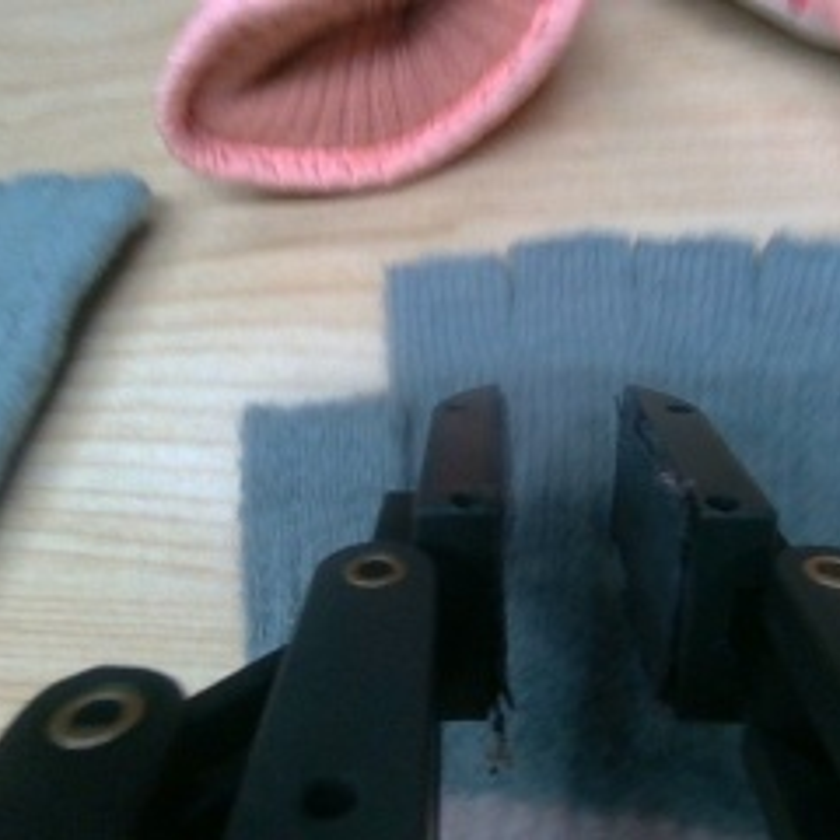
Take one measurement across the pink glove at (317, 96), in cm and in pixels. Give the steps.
Physical size ≈ 7.6 cm
Edges: (162, 96), (526, 96)
Apparent size = 526 - 162 = 364 px
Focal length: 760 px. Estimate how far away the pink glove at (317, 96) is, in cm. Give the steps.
Distance from the camera = focal length · physical size / apparent size = 760 · 7.6 / 364 = 15.9 cm
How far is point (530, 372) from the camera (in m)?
0.117
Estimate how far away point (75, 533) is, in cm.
15.0
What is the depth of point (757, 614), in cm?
7.3
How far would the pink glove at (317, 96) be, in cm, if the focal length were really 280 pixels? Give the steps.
Distance from the camera = focal length · physical size / apparent size = 280 · 7.6 / 364 = 5.8 cm
